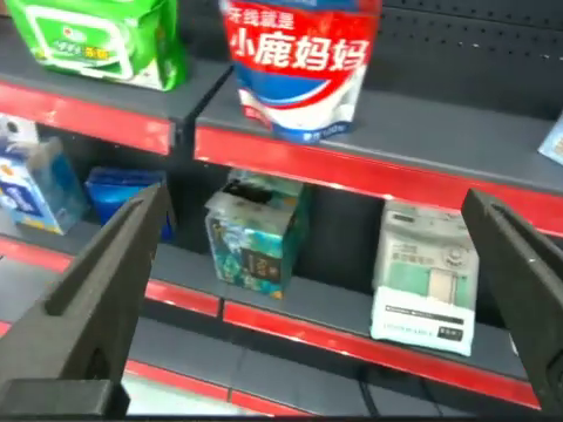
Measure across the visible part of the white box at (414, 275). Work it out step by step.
True span ≈ 18.1 cm
Edge pixels: (374, 269), (476, 285)
Span in pixels = √((476 - 374)² + (285 - 269)²) = 103 px
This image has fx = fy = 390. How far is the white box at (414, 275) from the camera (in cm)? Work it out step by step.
Distance from the camera = focal length × true span / span in pixels = 390 × 18.1 / 103 = 68.5 cm
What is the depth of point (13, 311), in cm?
115.8
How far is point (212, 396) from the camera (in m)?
1.012
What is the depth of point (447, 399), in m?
0.985
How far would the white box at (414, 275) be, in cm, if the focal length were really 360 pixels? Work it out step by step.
Distance from the camera = focal length × true span / span in pixels = 360 × 18.1 / 103 = 63.3 cm
